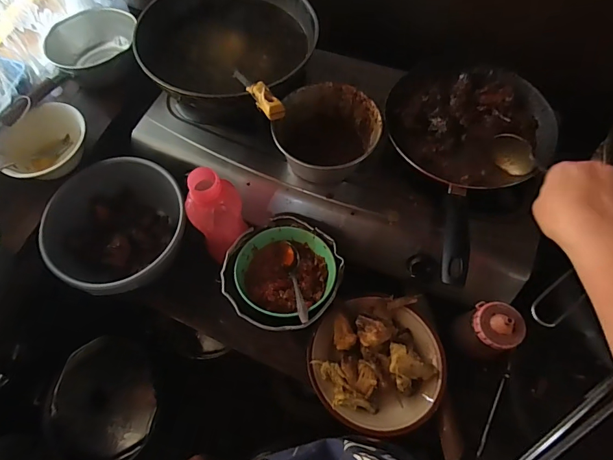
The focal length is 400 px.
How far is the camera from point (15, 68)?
0.640m

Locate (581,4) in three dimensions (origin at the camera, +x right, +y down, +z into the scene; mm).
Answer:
(440, -363, 680)

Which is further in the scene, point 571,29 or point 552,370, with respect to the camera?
point 571,29

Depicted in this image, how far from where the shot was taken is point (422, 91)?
0.687 meters

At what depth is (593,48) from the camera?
70.2 centimetres

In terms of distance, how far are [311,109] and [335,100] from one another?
4.2cm

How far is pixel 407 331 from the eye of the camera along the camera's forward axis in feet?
2.134

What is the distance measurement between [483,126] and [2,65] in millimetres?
795

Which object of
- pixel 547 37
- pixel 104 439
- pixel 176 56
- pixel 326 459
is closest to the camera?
pixel 326 459

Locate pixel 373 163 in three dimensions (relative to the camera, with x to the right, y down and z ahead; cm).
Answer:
(10.9, -10.9, 66.9)

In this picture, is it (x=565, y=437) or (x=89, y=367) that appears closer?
(x=565, y=437)

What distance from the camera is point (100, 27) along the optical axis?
79.0 cm

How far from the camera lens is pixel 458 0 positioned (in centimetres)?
75.5

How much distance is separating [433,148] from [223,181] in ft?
1.100

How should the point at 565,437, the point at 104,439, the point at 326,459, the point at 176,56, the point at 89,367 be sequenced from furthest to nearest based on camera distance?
the point at 89,367
the point at 104,439
the point at 176,56
the point at 565,437
the point at 326,459

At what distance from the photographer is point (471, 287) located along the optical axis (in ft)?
2.270

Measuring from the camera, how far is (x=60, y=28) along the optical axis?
2.458 feet

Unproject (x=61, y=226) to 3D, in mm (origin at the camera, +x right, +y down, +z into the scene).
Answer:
(-438, -6, 678)

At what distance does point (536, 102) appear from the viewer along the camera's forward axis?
673 mm

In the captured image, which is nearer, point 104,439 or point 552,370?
point 552,370

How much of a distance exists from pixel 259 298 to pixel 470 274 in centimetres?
35.9

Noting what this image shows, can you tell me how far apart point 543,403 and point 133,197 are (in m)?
0.752

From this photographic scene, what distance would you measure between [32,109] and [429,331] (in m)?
0.768
